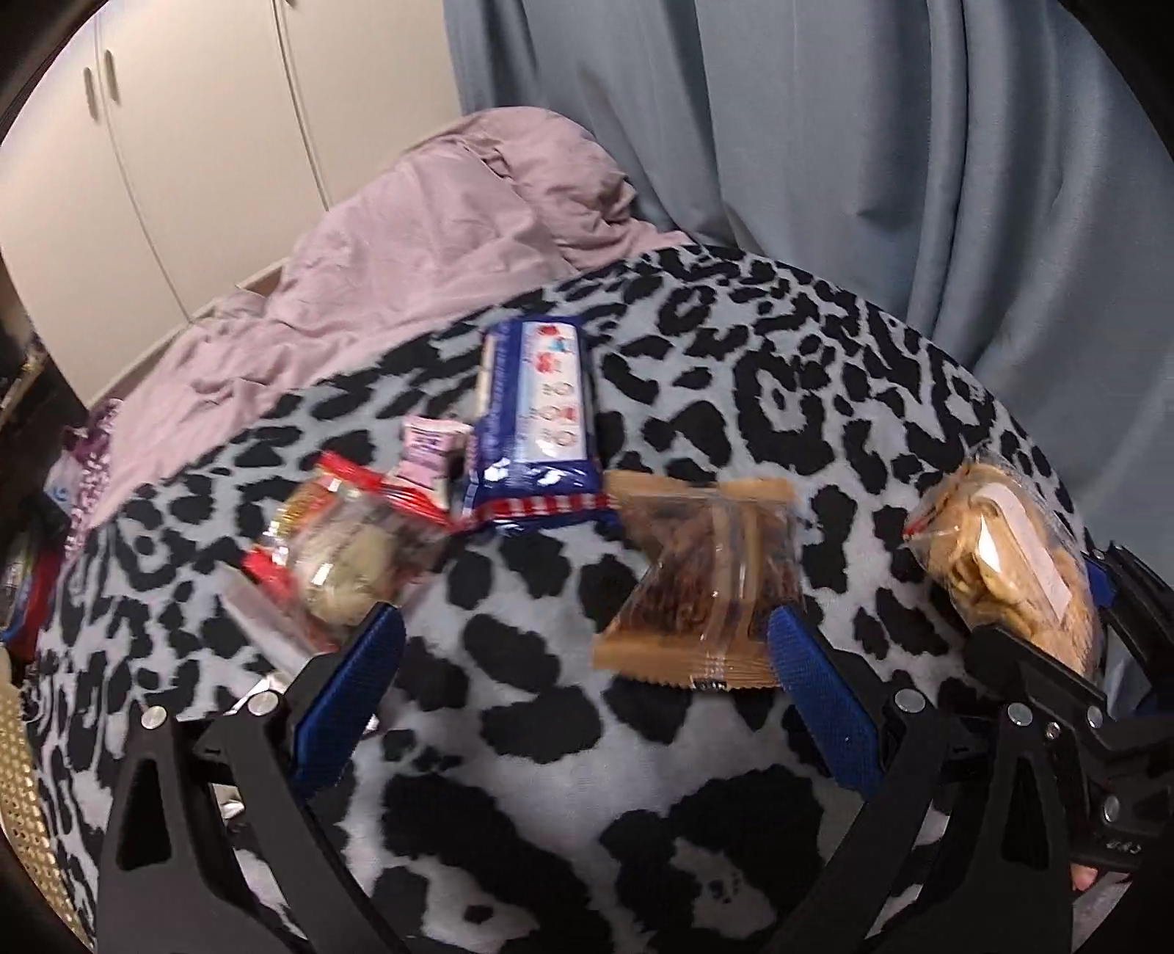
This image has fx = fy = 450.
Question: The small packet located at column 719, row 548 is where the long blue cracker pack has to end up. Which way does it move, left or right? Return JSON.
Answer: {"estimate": "right"}

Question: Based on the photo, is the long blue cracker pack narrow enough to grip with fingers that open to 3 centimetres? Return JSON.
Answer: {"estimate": false}

